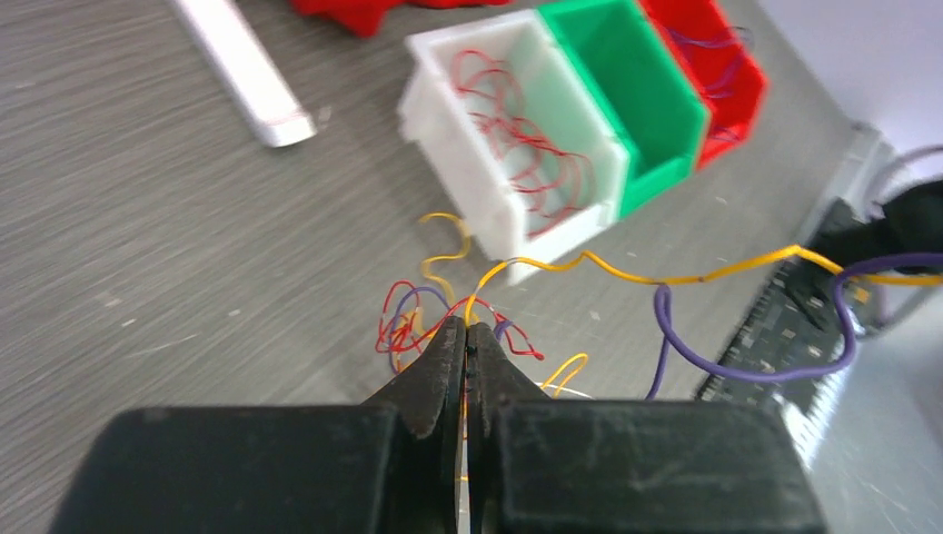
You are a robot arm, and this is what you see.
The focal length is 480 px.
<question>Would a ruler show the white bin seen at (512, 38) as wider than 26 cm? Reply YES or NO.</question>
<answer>NO</answer>
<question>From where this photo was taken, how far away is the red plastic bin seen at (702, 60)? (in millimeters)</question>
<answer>The camera is 518 mm from the red plastic bin seen at (702, 60).</answer>
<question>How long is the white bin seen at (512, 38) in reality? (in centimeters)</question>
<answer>I'd guess 18.9 cm.</answer>
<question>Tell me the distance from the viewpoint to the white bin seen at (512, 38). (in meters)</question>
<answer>Maybe 0.381 m.</answer>
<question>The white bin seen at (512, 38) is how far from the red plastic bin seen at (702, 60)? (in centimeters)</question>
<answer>About 26.1 cm, straight-line.</answer>
